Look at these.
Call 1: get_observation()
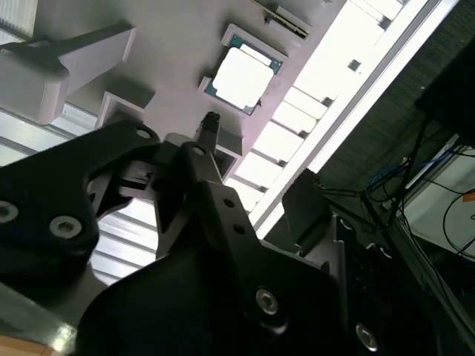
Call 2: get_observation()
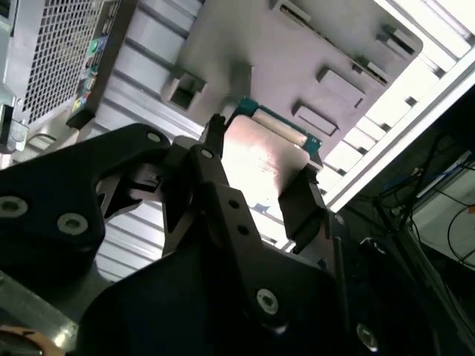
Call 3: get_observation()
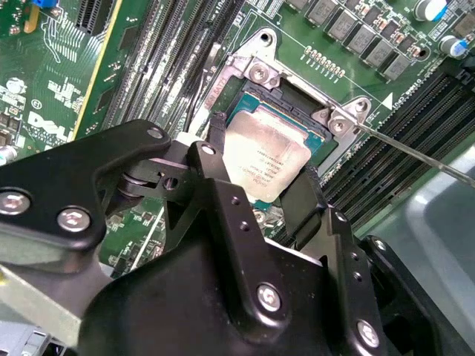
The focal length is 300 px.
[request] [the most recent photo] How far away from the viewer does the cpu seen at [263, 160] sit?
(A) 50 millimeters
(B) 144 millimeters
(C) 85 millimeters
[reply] B
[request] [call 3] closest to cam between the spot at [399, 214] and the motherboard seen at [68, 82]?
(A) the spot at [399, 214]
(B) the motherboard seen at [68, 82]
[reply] B
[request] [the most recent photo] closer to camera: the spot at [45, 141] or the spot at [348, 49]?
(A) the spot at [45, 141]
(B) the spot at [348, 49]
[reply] B
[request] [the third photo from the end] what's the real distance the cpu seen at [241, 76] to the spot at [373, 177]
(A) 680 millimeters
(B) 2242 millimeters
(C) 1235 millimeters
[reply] C
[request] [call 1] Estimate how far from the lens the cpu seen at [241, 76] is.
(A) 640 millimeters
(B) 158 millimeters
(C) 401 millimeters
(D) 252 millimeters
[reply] D
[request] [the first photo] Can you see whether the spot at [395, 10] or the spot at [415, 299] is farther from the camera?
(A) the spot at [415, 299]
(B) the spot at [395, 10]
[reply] B
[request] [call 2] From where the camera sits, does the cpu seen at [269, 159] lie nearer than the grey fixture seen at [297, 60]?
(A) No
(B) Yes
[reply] B
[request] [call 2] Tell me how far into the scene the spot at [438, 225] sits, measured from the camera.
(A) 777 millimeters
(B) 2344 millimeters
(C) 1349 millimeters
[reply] C
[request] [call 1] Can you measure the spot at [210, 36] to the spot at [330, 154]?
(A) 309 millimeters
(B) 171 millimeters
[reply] B
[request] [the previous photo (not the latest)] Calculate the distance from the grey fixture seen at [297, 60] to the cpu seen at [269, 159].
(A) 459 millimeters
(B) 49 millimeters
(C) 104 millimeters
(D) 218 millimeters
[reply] D
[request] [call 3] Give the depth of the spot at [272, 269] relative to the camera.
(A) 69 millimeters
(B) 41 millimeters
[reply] A
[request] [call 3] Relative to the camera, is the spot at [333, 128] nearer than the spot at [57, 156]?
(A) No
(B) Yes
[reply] A
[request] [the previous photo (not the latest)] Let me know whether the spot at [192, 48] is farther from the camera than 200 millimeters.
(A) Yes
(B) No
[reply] A
